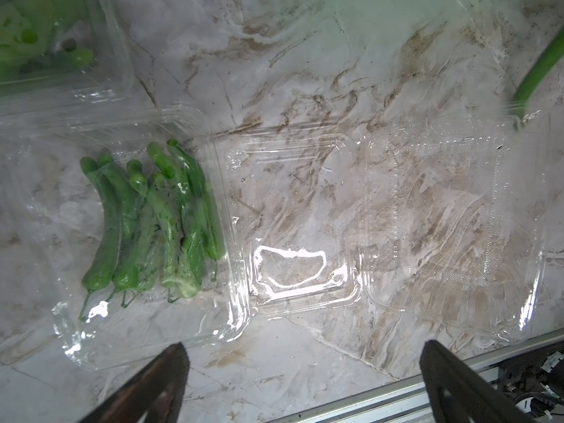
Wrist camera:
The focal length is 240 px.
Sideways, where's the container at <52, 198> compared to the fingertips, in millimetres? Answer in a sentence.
The arm's lateral step to align the jaws with the container at <52, 198> is 220 millimetres to the left.
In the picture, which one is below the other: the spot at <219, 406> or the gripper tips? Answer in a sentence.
The spot at <219, 406> appears below the gripper tips in the picture.
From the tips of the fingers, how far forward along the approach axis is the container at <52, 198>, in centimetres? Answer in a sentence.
Measured along the approach axis, the fingertips are short of the container at <52, 198> by 12.9 centimetres.
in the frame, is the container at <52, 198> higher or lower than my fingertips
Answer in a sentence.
In the frame, the container at <52, 198> appears higher than the fingertips.
